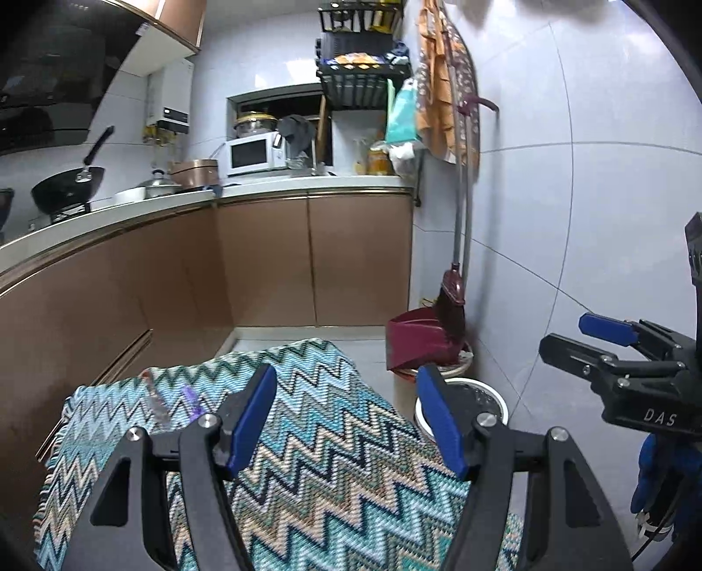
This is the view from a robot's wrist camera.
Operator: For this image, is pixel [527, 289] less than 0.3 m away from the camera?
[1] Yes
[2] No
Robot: [2] No
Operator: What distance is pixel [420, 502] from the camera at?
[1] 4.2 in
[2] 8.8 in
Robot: [2] 8.8 in
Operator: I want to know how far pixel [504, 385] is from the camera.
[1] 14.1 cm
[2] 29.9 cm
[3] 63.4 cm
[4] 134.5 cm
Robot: [3] 63.4 cm
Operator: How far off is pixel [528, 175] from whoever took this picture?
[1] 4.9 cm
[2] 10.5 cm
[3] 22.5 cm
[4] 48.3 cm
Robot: [4] 48.3 cm
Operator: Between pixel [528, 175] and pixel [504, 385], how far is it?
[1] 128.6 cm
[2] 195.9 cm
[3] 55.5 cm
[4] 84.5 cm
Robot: [3] 55.5 cm
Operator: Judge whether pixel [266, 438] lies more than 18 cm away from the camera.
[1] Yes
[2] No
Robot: [1] Yes
